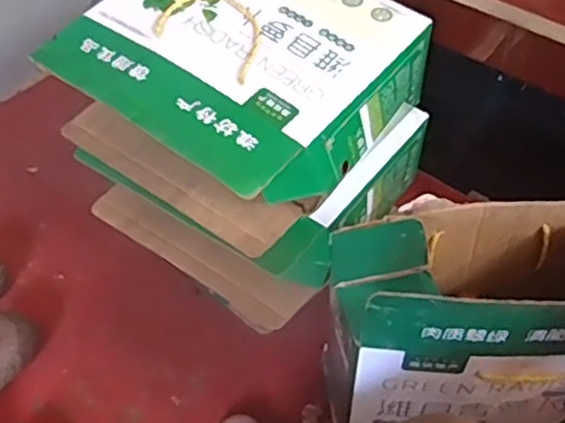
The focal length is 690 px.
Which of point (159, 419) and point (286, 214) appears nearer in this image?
point (286, 214)

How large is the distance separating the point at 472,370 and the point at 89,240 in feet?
2.387

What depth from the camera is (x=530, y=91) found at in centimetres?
94.5

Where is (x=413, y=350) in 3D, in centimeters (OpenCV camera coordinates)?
(11.4, 12.2, 58.7)

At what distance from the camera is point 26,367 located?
987mm

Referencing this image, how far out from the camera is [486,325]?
54.9 cm

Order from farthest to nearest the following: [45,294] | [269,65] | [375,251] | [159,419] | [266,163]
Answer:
[45,294], [159,419], [269,65], [266,163], [375,251]

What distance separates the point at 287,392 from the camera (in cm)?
96.0

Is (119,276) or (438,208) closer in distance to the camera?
(438,208)

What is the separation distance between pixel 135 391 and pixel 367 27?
22.70 inches

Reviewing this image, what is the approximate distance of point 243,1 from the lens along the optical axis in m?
0.872

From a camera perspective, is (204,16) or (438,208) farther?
(204,16)

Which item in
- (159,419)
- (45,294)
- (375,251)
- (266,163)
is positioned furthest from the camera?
(45,294)

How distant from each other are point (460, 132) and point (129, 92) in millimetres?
540

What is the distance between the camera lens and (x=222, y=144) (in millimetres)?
750

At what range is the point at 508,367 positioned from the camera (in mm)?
591

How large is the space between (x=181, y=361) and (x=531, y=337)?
1.849 ft

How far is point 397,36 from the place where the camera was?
0.833m

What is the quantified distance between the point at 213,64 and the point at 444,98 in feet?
1.355

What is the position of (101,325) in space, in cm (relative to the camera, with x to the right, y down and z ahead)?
(-26.9, 17.1, 103.9)

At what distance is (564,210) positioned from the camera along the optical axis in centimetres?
70.3

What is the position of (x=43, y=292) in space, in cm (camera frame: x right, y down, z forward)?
(-36.6, 12.6, 107.8)

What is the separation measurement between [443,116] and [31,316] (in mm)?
700
